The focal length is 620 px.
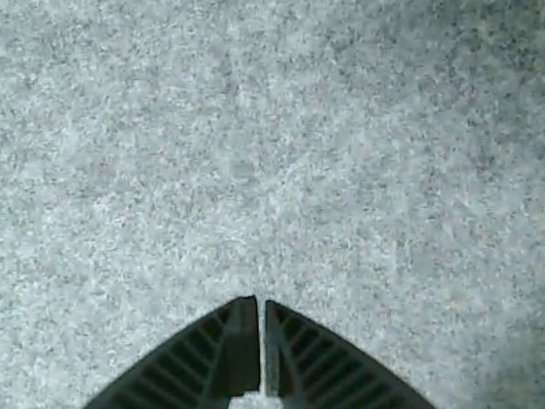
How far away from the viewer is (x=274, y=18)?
0.222 metres

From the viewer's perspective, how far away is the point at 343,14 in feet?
0.713

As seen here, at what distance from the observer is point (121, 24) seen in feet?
0.759

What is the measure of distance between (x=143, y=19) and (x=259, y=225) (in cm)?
8.6

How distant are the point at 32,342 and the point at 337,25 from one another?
17.7 cm

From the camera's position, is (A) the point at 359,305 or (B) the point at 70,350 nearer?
(A) the point at 359,305

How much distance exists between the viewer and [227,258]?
0.241 meters

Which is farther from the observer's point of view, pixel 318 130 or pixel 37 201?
pixel 37 201

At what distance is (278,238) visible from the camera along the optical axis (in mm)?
236

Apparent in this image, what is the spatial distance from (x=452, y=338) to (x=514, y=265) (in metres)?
0.035

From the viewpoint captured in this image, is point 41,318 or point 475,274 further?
point 41,318

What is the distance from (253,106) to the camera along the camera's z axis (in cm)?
22.9

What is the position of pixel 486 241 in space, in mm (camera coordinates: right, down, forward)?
(78, 14, 223)

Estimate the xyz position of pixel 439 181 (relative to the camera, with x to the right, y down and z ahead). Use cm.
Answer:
(6.0, -0.8, 22.2)

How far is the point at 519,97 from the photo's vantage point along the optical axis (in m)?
0.212

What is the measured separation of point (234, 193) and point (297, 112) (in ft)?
0.128

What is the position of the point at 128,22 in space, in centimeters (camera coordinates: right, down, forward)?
(-5.3, -6.7, 23.1)

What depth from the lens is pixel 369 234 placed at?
22.9 centimetres

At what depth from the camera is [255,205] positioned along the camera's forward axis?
0.772 feet

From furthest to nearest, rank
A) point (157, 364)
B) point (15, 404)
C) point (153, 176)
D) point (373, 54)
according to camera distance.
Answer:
point (15, 404)
point (153, 176)
point (373, 54)
point (157, 364)

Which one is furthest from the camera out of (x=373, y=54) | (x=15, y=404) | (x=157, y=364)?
(x=15, y=404)

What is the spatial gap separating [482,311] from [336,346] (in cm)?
13.2
